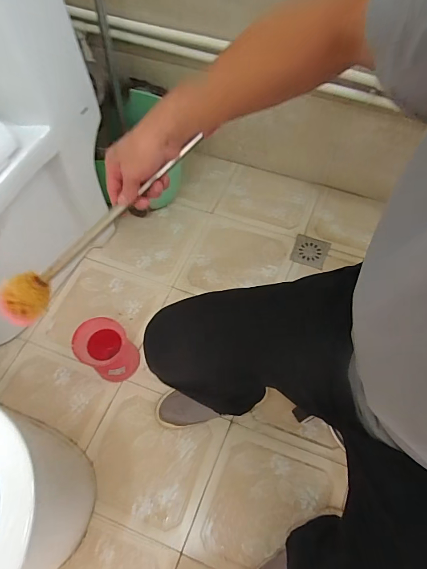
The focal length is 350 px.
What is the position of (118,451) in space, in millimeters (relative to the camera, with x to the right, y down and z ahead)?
(-225, 412, 792)

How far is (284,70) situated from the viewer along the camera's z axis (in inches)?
16.87

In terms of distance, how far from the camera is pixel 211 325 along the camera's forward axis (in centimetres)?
49.4

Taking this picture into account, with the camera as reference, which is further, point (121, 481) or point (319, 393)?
point (121, 481)

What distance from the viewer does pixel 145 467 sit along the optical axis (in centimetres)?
76.8

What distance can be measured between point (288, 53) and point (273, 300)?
0.916ft

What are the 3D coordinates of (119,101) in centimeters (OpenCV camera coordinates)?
(-26.0, -49.2, 110.7)

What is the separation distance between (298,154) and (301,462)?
88.3 centimetres

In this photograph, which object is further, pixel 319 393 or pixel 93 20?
pixel 93 20

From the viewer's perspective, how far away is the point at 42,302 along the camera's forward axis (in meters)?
0.59

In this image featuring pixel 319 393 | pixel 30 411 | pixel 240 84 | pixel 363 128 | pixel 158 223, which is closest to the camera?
pixel 240 84

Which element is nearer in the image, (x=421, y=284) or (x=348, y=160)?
(x=421, y=284)

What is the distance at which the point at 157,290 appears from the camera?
1036 millimetres

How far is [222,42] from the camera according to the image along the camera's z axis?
1010mm

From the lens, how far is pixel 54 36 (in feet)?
2.43

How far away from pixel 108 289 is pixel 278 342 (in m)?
0.69

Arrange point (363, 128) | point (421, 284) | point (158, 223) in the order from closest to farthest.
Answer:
point (421, 284) → point (363, 128) → point (158, 223)

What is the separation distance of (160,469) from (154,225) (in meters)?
0.73

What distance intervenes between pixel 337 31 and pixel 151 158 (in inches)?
9.80

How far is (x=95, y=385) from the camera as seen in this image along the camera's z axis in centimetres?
88.9

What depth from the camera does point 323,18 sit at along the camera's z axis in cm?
38.7

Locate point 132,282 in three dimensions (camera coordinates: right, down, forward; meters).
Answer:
(-0.232, 0.017, 1.051)

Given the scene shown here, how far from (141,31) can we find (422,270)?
106.4cm
